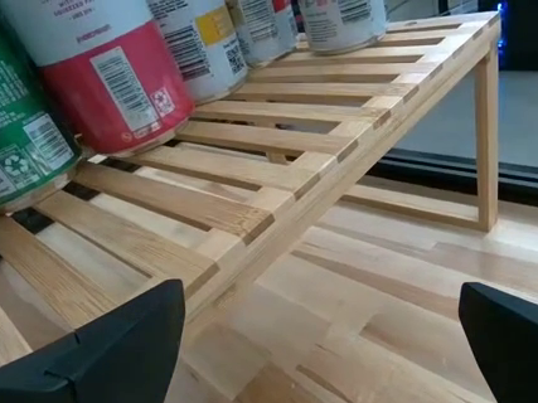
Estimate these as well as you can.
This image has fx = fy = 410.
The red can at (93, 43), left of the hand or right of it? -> The answer is left.
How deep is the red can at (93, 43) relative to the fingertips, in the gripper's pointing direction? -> 11.2 cm more.
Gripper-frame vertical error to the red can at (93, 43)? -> Move the gripper 7.0 cm up.
